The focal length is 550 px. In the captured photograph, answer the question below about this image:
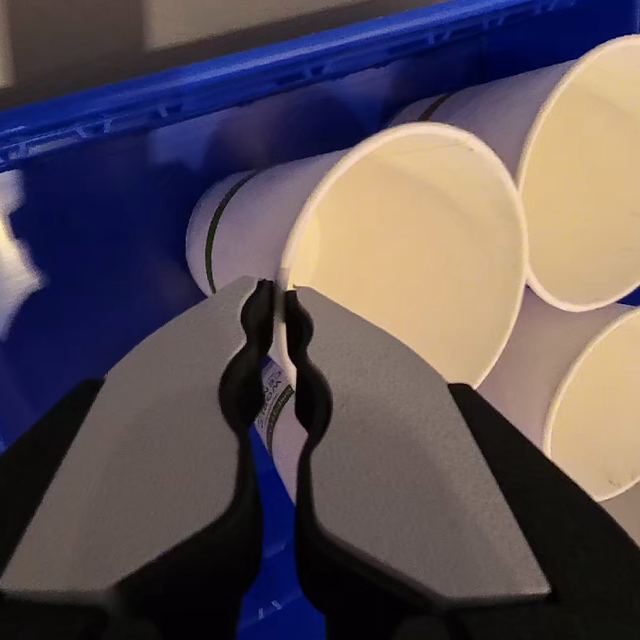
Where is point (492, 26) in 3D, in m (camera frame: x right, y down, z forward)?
(0.076, -0.132, 0.262)

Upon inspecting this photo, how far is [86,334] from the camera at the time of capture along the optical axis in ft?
0.775

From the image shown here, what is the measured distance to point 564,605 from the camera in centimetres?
6.4

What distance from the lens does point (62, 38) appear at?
20.4 centimetres

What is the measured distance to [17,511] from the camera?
2.65 inches

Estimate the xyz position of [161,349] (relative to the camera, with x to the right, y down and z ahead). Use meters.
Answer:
(-0.030, 0.006, 0.100)

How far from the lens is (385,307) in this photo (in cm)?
19.5

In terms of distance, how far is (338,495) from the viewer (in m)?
0.074

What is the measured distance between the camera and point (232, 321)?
10.8 cm

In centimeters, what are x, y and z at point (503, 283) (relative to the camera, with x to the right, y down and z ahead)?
(5.5, -1.1, 17.5)

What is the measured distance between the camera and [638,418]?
0.833 feet

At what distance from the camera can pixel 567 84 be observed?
0.176m
